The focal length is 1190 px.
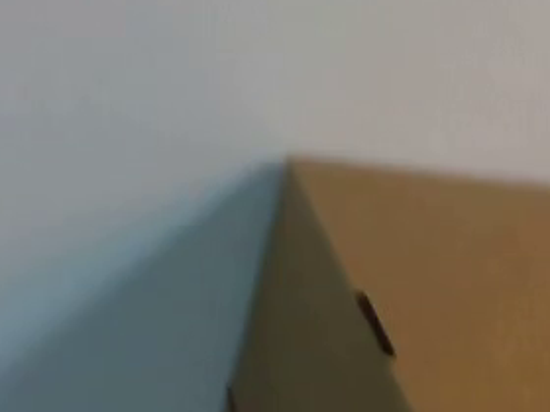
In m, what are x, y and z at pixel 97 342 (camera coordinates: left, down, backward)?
(0.089, 0.069, -0.596)

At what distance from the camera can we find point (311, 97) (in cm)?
55.4

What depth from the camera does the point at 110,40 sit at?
1.719 feet

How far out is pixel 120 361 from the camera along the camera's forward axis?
23.76 inches

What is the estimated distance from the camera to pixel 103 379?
0.61 metres

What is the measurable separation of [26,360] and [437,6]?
0.863ft

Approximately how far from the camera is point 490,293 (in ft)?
1.51

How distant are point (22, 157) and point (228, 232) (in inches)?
4.14

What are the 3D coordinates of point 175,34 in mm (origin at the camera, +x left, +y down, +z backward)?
(44, -76, -528)

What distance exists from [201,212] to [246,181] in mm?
27

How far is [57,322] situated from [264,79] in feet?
0.52

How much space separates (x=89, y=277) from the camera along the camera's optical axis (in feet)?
1.89

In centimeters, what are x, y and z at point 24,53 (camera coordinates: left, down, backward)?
(10.9, -6.6, -52.0)

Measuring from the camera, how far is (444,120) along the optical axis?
0.57 metres

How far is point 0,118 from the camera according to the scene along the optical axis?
53.2 cm

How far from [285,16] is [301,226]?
9.4 cm

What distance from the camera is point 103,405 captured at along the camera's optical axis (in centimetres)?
61.4

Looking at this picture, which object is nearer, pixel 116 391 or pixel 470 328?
pixel 470 328

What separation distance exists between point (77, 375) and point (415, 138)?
0.21m
